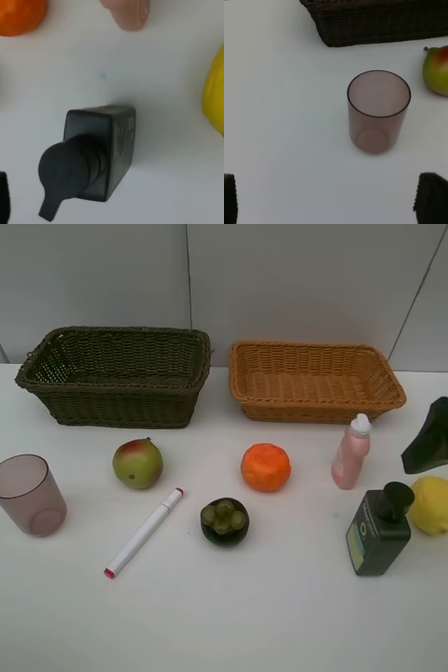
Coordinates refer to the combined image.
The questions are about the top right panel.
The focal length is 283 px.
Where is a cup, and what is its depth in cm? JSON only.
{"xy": [379, 111], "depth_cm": 34.0}
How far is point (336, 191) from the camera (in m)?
0.33
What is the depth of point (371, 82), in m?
0.32
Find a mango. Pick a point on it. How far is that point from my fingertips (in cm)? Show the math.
Where the fingertips would meet: at (326, 182), depth ≈ 12.4 cm
Mango: at (445, 70), depth ≈ 35.5 cm
Forward = object depth − fingertip depth = 35.5 − 12.4 = 23.1 cm
Right of the fingertips ≈ 15.4 cm
Down from the fingertips ≈ -8.4 cm
Distance = √(forward² + right² + down²) = √(23.1² + 15.4² + (-8.4)²) = 29.0 cm
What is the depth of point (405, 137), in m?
0.36
